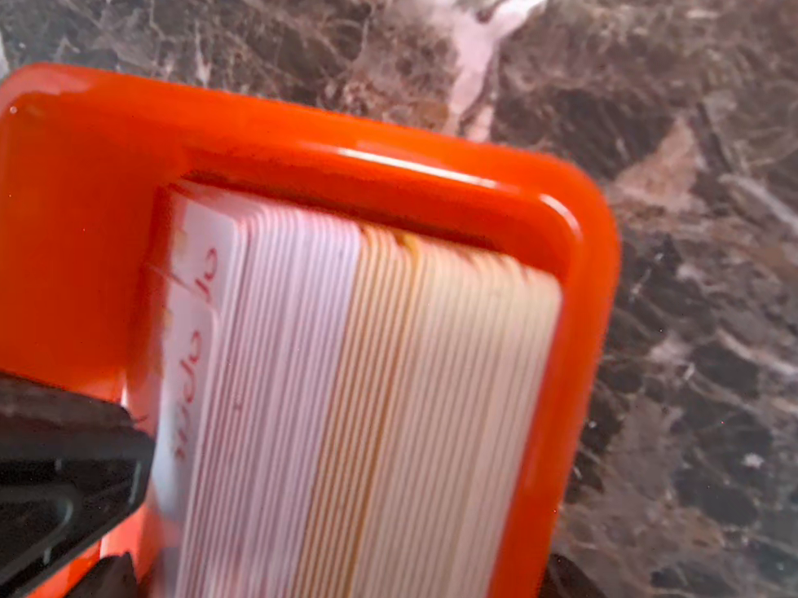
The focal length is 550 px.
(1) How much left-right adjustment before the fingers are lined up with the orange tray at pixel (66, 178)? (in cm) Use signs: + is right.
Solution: -4.5
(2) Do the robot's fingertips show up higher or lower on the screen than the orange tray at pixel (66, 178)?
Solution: lower
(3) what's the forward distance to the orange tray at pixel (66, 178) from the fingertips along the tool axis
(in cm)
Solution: 3.2
